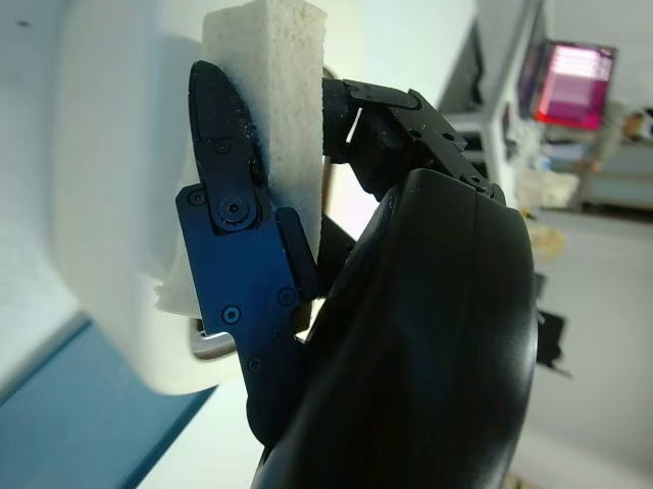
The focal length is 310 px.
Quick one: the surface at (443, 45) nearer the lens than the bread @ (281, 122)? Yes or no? no
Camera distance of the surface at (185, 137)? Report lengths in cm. about 11.9 cm
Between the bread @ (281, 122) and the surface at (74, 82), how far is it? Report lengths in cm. about 15.9 cm
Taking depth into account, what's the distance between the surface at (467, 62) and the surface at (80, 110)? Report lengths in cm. about 308.1 cm
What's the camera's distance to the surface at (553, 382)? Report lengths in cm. about 306.9 cm
